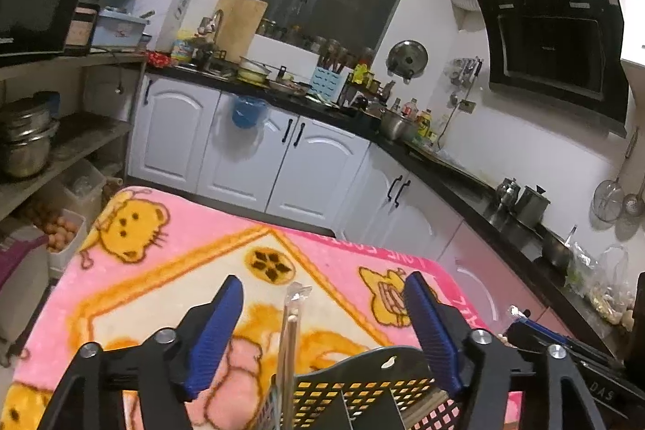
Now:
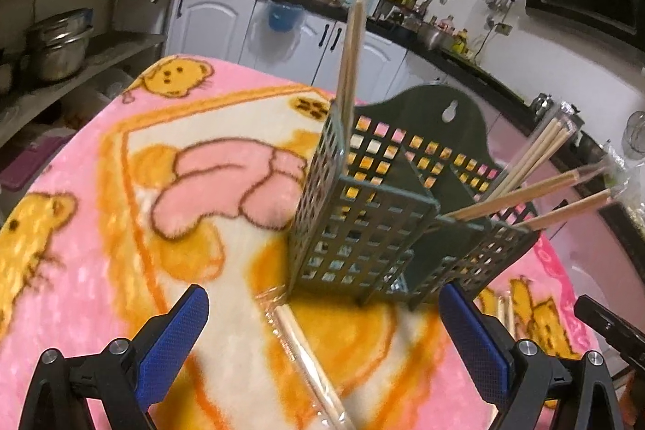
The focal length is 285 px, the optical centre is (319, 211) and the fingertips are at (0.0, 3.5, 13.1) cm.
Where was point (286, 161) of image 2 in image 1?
[242, 352]
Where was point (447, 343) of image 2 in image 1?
out of view
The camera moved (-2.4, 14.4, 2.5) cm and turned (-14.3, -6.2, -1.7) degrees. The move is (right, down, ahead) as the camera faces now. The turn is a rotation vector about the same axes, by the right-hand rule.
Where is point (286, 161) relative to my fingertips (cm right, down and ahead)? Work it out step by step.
Same point in image 1: (242, 352)
Lens distortion: too large to triangulate
Estimated depth ≈ 32.4 cm
Right of the camera = (x - centre x) · depth / focal length = (286 - 319) · 32.4 / 285 = -3.8 cm
Down from the camera = (y - centre y) · depth / focal length = (161 - 211) · 32.4 / 285 = -5.7 cm
From the fingertips = (right, down, depth) - fingertips = (-3.8, -5.7, 32.4) - (0.0, 3.5, 13.1) = (-3.8, -9.2, 19.3) cm
Between the fingers? no
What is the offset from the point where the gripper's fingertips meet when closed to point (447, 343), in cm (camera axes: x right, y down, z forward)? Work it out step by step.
Same point in image 1: out of view, so can't triangulate
Estimated depth ≈ 21.0 cm
Right of the camera ≈ 11.1 cm
Down from the camera ≈ 11.5 cm
From the fingertips = (right, down, depth) - fingertips = (11.1, 11.5, 21.0) - (0.0, 3.5, 13.1) = (11.1, 8.0, 7.9) cm
Between the fingers? no
